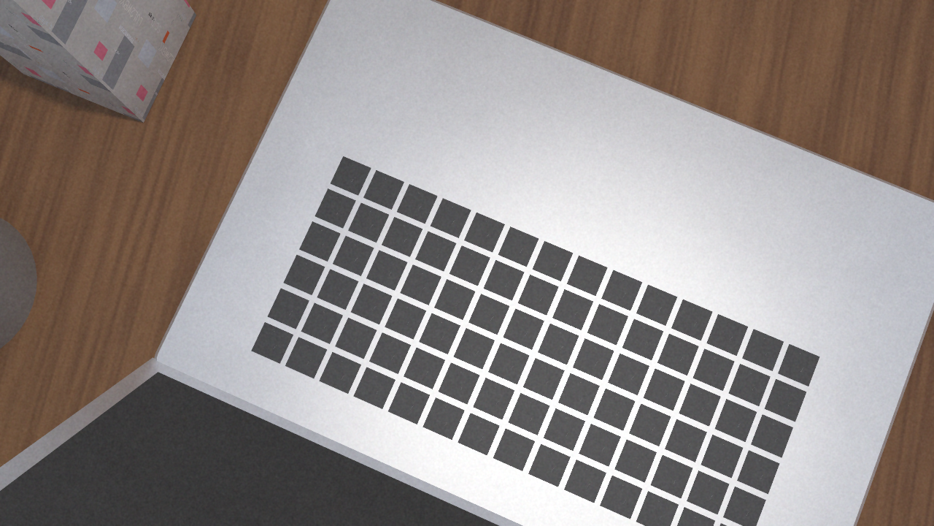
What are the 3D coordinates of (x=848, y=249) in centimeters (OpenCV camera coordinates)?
(19.4, -0.7, 51.3)

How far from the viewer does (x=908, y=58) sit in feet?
1.783

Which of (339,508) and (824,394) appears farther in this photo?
(824,394)

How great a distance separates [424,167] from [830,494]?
260 millimetres

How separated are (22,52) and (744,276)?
0.376m

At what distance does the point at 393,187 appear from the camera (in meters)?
0.523

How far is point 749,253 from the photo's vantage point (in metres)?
0.514

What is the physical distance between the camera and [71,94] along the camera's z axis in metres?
0.549

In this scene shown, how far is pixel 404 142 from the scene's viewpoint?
0.528m

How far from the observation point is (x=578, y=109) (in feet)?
1.737

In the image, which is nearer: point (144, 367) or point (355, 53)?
point (144, 367)

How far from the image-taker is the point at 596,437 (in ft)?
1.633

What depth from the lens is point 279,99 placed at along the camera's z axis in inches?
21.08

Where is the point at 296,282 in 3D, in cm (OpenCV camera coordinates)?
(-8.7, 1.0, 51.5)

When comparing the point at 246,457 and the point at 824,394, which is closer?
the point at 246,457

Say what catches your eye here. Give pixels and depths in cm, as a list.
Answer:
- laptop (508, 310): 51.1 cm

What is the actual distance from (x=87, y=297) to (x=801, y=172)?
1.240 ft

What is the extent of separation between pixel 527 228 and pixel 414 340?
3.21 inches
